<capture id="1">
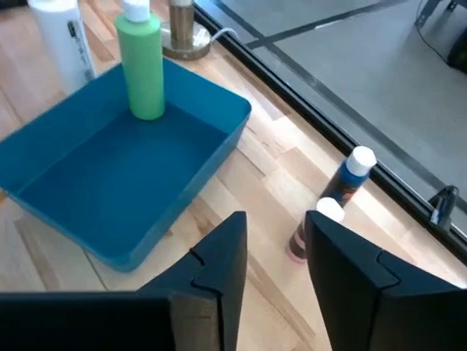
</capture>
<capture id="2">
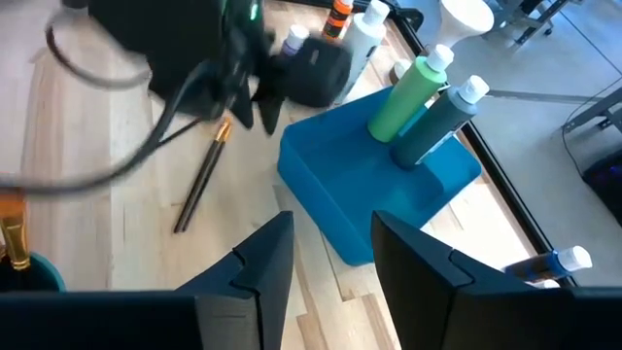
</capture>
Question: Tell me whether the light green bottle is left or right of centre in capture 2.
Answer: right

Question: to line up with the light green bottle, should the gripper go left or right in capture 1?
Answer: left

